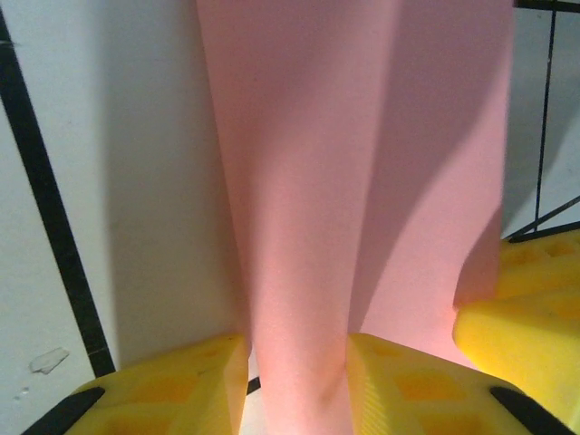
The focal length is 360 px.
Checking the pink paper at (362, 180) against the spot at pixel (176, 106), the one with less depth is the spot at pixel (176, 106).
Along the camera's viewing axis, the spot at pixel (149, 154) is 7.2 cm out.
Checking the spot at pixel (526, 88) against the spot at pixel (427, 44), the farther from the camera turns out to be the spot at pixel (526, 88).
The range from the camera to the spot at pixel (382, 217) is 10.5 cm.
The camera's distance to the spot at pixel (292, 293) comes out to 9.2 cm.
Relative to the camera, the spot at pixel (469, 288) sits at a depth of 12.5 cm.
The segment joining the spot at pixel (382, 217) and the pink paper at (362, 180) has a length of 1.4 cm.
